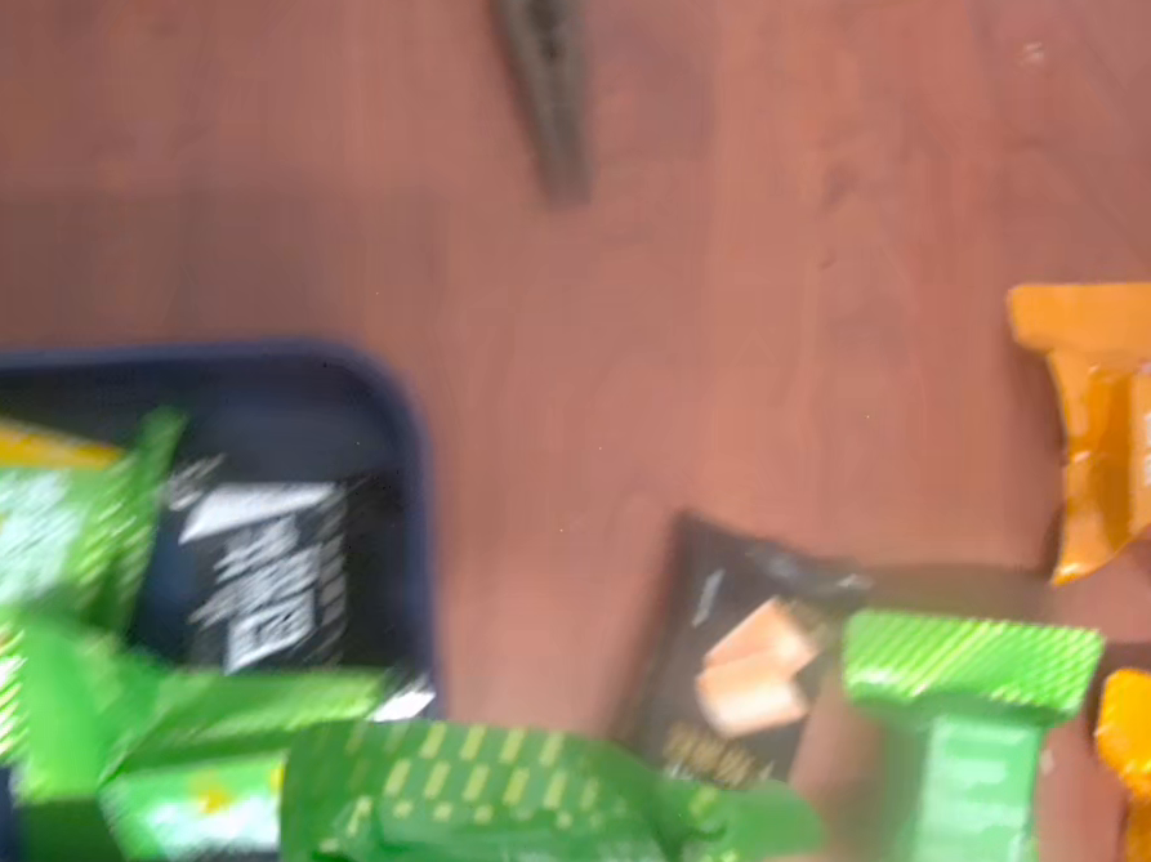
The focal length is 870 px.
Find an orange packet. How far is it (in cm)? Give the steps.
Pixel: (1146, 352)
Endpoints: (1128, 284), (1136, 539)
Size in pixels = √((1136 − 1128)² + (539 − 284)²) = 255 px
Physical size ≈ 7.2 cm
Depth = focal length × physical size ÷ size in pixels = 870 × 7.2 ÷ 255 = 24.6 cm
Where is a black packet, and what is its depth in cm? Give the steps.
Pixel: (759, 610)
Endpoints: (658, 637), (821, 689)
Size in pixels = √((821 − 658)² + (689 − 637)²) = 171 px
Physical size ≈ 4.4 cm
Depth = focal length × physical size ÷ size in pixels = 870 × 4.4 ÷ 171 = 22.4 cm
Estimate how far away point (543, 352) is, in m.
0.23
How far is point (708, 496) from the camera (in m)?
0.23
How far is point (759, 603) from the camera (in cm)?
22.5
